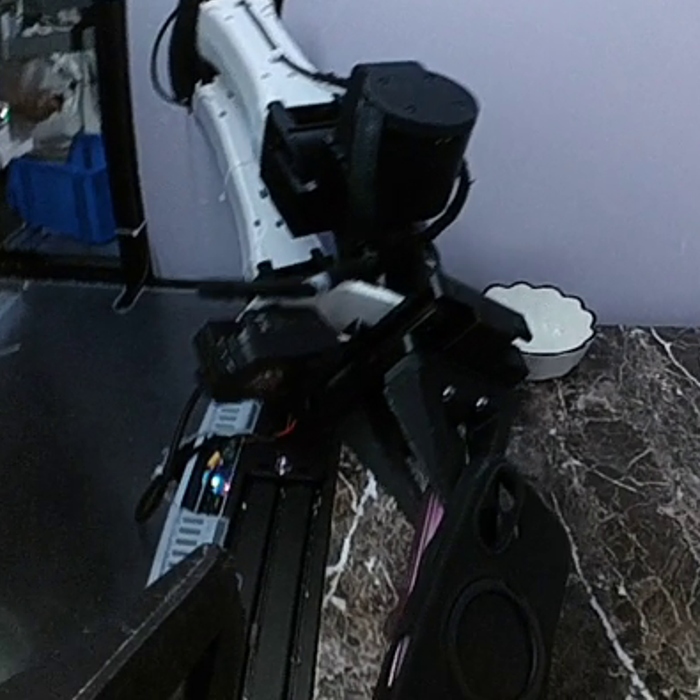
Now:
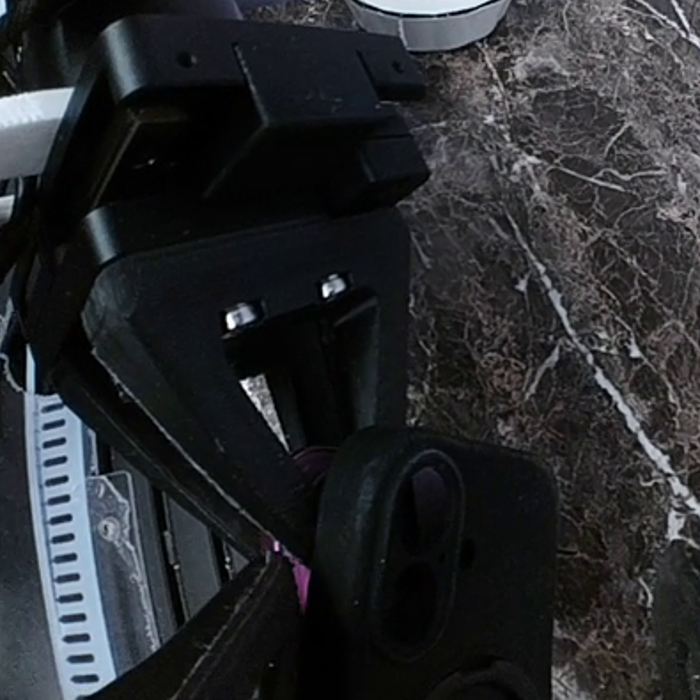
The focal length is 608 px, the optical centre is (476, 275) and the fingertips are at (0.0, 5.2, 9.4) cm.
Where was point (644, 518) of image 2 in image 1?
[607, 695]
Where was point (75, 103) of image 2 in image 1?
[404, 301]
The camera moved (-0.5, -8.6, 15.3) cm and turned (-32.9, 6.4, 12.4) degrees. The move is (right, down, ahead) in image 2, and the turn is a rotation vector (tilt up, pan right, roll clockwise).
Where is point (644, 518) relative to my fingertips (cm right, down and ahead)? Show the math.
In image 1: (607, 695)
Lens distortion: too large to triangulate
Estimated depth ≈ 27.5 cm
Right of the camera ≈ 8.3 cm
Down from the camera ≈ 11.9 cm
Offset = (right, down, depth) − fingertips = (8.3, 11.9, 27.5) − (0.0, 5.2, 9.4) = (8.3, 6.7, 18.1) cm
Between the fingers? no
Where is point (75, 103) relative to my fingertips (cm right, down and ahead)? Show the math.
In image 1: (404, 301)
Lens distortion: too large to triangulate
Estimated depth ≈ 7.4 cm
Right of the camera ≈ -5.9 cm
Down from the camera ≈ -2.5 cm
Offset = (right, down, depth) − fingertips = (-5.9, -2.5, 7.4) − (0.0, 5.2, 9.4) = (-5.9, -7.7, -2.0) cm
Between the fingers? no
